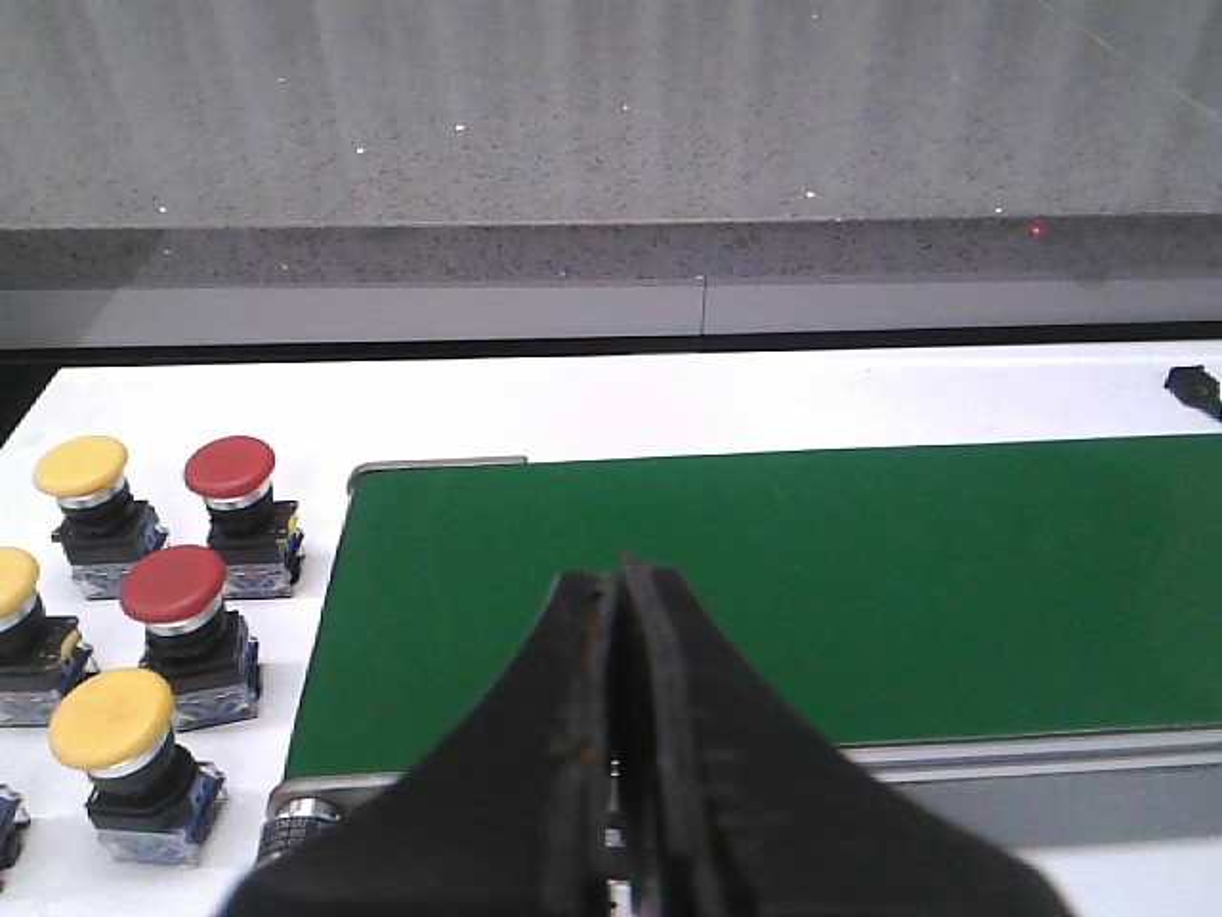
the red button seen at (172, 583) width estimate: 3.7 cm
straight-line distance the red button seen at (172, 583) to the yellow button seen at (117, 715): 5.8 cm
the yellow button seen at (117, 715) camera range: 31.2 cm
